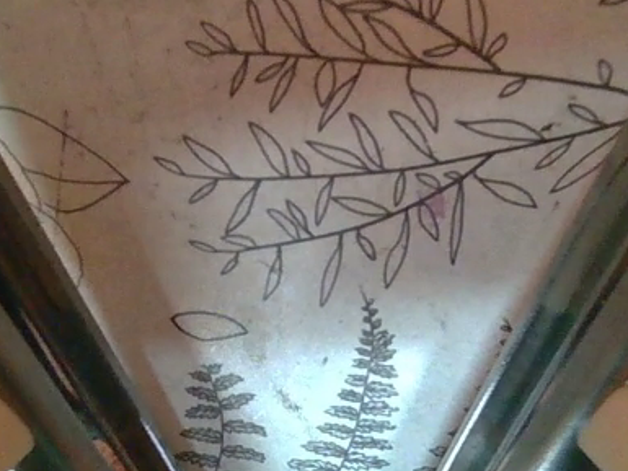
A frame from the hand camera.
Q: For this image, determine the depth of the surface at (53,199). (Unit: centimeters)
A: approx. 7.0 cm
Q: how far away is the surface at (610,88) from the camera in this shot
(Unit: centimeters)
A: approx. 6.5 cm
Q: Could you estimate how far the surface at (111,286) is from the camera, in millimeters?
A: approx. 75 mm
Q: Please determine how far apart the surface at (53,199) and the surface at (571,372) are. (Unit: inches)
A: approx. 2.3 in
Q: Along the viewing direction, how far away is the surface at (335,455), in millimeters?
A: approx. 89 mm
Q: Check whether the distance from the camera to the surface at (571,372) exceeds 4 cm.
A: yep
